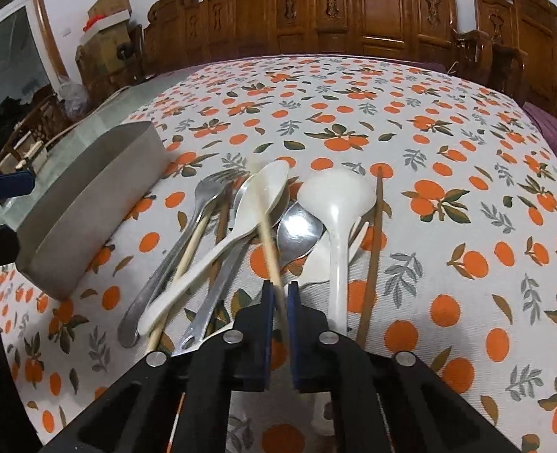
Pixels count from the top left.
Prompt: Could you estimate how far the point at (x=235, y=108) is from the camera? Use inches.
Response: 12.9 inches

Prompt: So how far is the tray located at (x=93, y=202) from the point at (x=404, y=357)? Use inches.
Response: 9.4 inches

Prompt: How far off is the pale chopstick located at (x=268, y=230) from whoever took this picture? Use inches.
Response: 6.1 inches

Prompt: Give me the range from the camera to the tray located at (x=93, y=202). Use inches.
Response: 6.8 inches

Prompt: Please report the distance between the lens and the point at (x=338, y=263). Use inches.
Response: 5.3 inches

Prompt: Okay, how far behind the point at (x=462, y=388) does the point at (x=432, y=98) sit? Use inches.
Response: 8.1 inches

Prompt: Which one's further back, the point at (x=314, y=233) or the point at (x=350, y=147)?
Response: the point at (x=350, y=147)

